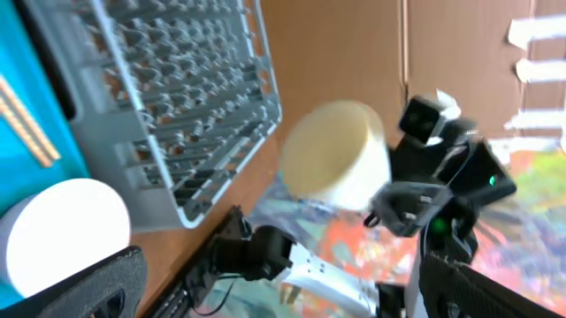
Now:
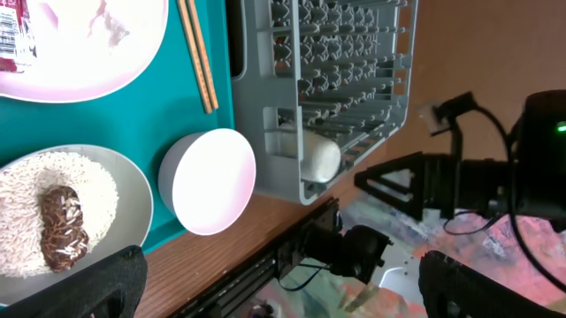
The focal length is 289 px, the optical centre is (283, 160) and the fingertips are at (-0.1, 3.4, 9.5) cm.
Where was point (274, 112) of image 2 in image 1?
[128, 147]
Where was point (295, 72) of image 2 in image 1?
[134, 104]
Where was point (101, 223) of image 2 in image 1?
out of view
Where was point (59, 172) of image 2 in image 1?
out of view
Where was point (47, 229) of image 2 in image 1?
out of view
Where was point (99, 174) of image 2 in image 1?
out of view
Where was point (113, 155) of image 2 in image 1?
out of view
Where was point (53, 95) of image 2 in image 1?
out of view
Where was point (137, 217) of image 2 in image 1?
out of view
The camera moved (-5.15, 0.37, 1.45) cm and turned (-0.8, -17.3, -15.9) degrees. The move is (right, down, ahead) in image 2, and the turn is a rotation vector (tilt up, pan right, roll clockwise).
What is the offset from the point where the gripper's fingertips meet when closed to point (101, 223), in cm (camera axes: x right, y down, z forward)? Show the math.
Match in image 1: out of view, so can't triangulate
Depth ≈ 25.7 cm
Right of the camera ≈ -16.5 cm
Down from the camera ≈ 5.8 cm
Offset = (right, down, depth) − fingertips = (-16.5, 5.8, 25.7) − (-0.1, 3.4, 9.5) = (-16.4, 2.4, 16.2) cm
Between the fingers? no
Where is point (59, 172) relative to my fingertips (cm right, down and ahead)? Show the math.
Match in image 1: out of view, so can't triangulate
Depth ≈ 22.5 cm
Right of the camera ≈ -17.7 cm
Down from the camera ≈ 1.0 cm
Offset = (right, down, depth) − fingertips = (-17.7, 1.0, 22.5) − (-0.1, 3.4, 9.5) = (-17.6, -2.4, 13.0) cm
Between the fingers? no
